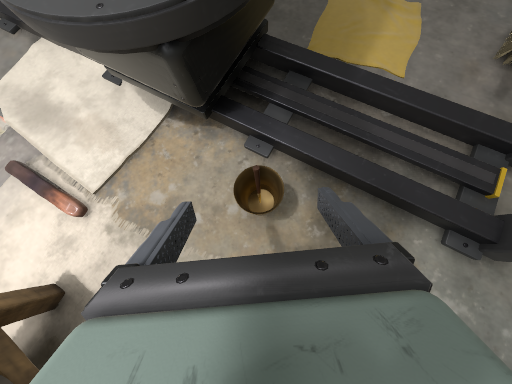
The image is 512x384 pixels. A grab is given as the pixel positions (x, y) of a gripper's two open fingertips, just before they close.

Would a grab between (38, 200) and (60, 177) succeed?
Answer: Yes

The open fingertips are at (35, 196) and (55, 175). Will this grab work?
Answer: Yes

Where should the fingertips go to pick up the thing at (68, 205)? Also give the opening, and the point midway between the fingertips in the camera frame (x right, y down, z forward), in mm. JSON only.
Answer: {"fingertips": [[41, 199], [58, 178]], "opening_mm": 53, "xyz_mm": [-449, -6, 410]}

